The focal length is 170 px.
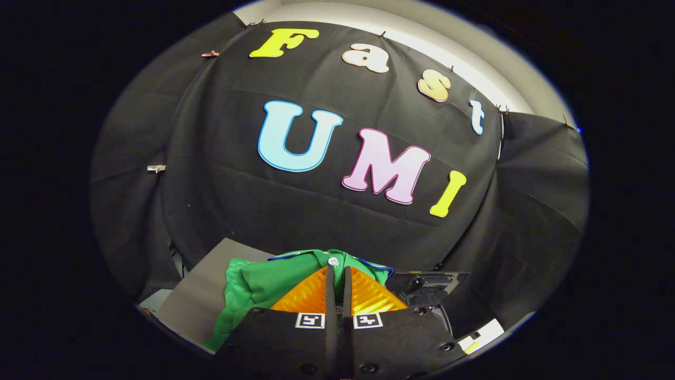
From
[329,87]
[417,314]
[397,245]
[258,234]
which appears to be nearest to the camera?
[417,314]

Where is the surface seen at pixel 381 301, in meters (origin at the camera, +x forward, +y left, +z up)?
(0.085, -0.024, -0.073)

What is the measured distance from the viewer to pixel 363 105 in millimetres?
676

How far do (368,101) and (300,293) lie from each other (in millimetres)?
828

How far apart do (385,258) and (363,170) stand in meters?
0.623

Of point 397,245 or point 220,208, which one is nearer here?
point 220,208

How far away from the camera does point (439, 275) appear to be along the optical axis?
45.6 cm

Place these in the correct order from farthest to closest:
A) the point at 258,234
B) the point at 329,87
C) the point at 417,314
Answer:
the point at 258,234, the point at 329,87, the point at 417,314

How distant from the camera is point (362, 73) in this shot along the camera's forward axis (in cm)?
61.4

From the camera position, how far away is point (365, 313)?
0.240ft

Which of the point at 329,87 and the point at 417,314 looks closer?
the point at 417,314

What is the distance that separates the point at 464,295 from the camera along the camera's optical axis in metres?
0.800

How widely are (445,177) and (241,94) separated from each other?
3.819ft

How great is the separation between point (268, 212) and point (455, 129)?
1.138 meters

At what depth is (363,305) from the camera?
81 mm

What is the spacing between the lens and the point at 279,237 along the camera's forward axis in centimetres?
81.9

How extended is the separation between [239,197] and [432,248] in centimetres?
120.6

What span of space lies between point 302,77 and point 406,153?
641mm

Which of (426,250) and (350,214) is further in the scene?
(426,250)

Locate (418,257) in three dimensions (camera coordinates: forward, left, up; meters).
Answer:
(1.019, -0.516, -0.465)

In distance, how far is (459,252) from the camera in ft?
3.306

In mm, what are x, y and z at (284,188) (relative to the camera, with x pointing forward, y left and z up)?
(742, 255, 45)

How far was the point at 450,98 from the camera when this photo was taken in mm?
710
